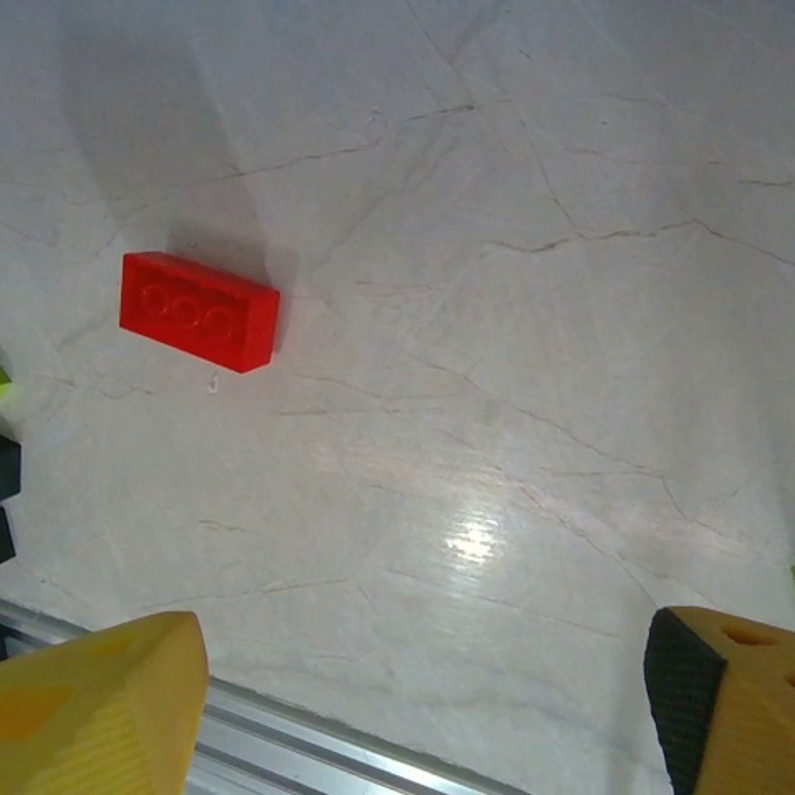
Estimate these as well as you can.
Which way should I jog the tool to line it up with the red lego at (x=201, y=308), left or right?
Left.
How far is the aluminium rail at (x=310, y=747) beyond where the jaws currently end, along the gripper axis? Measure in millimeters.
Around 150 mm.
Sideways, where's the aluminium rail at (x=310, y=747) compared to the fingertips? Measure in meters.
Left 0.056 m.
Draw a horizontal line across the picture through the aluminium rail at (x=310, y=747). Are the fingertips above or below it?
Above.
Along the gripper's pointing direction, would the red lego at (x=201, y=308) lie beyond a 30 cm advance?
No.
